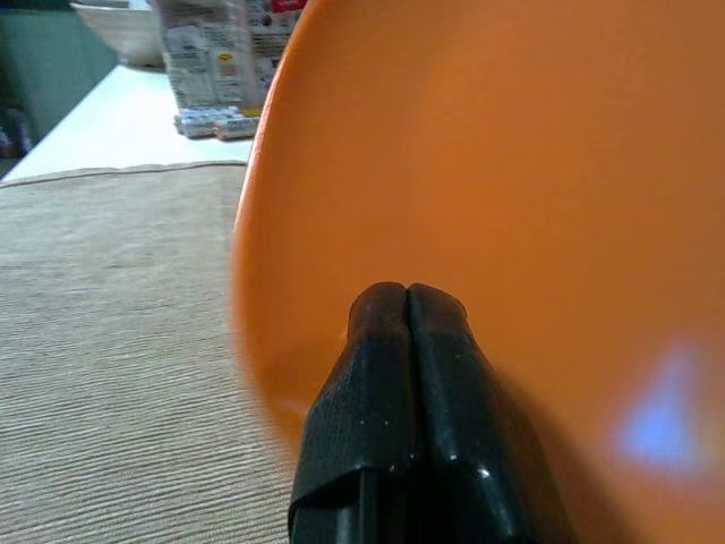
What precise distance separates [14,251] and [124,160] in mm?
123

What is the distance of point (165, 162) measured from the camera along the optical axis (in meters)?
0.31

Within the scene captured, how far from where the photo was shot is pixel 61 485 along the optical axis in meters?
0.12

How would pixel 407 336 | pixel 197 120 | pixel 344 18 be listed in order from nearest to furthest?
pixel 407 336 < pixel 344 18 < pixel 197 120

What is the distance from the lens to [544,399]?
107 millimetres

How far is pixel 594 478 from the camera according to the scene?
3.84 inches

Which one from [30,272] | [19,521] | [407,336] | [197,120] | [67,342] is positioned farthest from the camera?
[197,120]

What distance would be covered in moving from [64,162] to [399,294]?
0.973ft

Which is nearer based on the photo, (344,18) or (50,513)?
(50,513)

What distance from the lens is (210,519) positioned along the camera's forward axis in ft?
0.36

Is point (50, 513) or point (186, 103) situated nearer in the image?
point (50, 513)

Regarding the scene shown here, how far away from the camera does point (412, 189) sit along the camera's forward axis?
5.05 inches

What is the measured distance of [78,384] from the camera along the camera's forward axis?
0.14 meters

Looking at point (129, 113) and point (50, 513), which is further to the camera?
point (129, 113)

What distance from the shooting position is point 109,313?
0.557 feet

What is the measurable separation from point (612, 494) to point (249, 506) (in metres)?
0.08

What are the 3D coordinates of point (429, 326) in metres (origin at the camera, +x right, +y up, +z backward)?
(0.010, -0.009, -0.077)

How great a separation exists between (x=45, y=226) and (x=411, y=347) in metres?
0.22

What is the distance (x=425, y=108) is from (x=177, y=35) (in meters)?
0.31

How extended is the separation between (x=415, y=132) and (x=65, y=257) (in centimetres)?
16.4

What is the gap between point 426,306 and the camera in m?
0.09

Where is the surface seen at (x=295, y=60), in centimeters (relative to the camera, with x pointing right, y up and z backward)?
(-2.1, 6.1, -13.2)

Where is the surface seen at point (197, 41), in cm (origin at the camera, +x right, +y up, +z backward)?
(-13.4, 18.0, -35.8)
